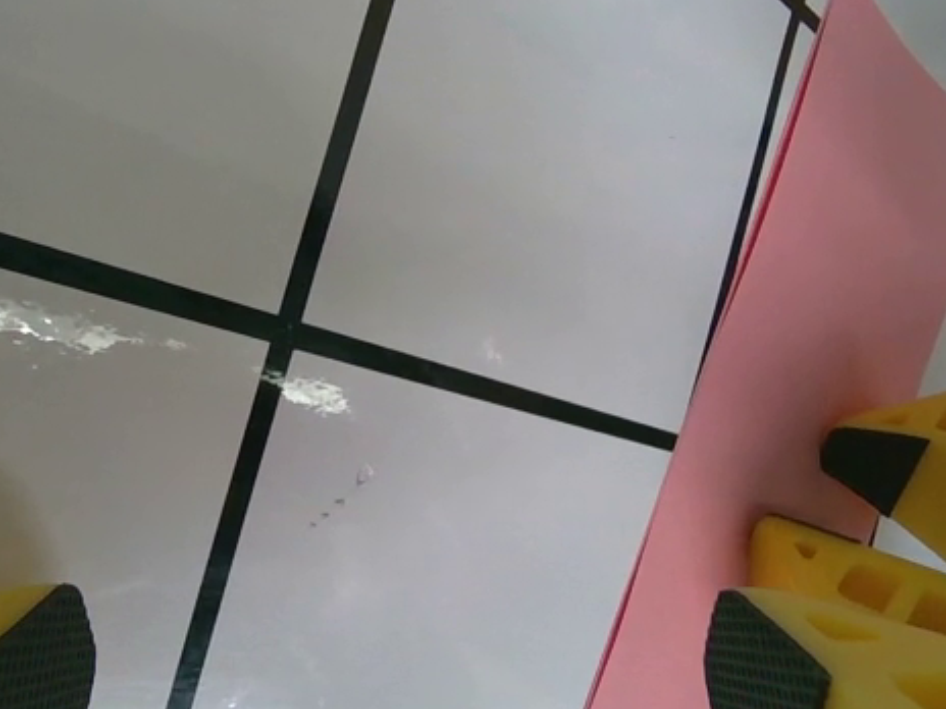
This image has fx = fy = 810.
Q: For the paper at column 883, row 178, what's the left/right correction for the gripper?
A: About 12.7 cm right, I think.
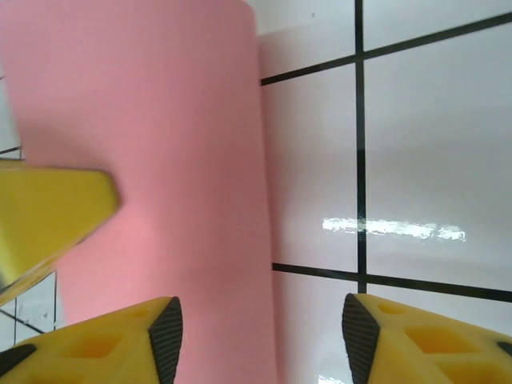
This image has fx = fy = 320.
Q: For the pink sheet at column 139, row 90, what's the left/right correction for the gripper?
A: About 4.4 cm left, I think.
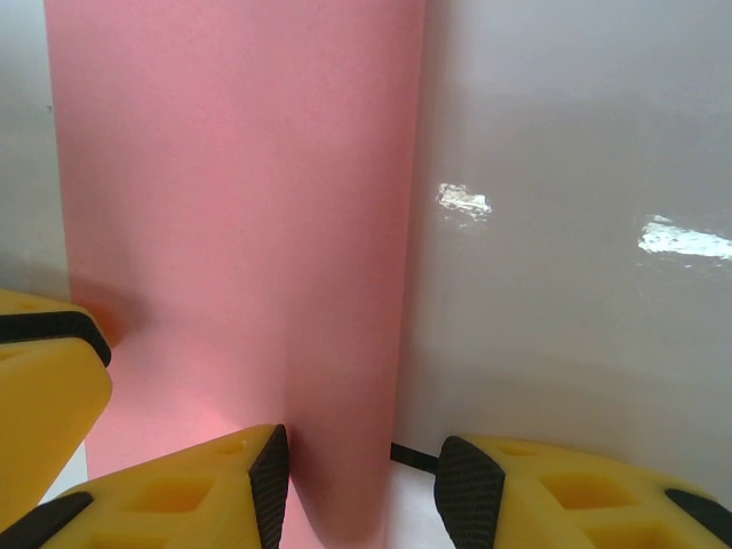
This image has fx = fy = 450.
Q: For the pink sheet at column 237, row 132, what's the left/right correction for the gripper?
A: About 2.5 cm left, I think.
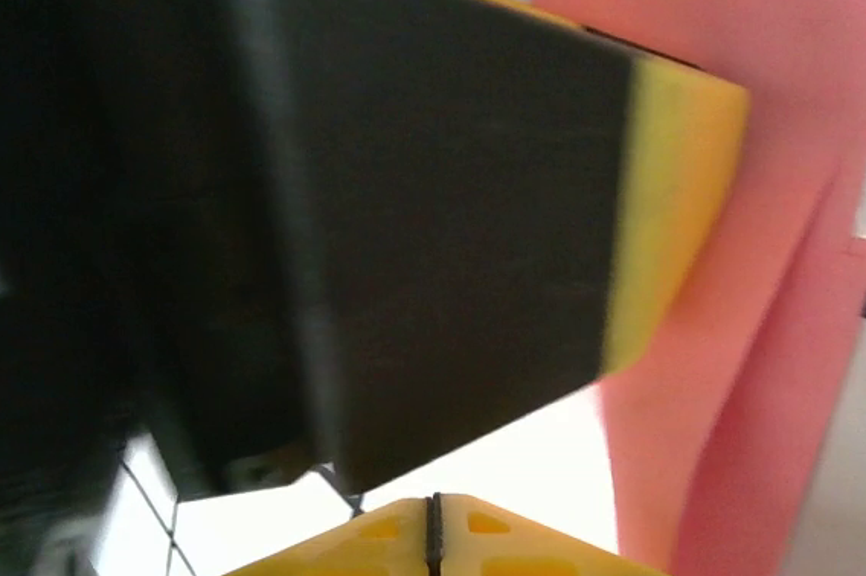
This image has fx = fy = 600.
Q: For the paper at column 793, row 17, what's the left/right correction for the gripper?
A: About 4.9 cm right, I think.
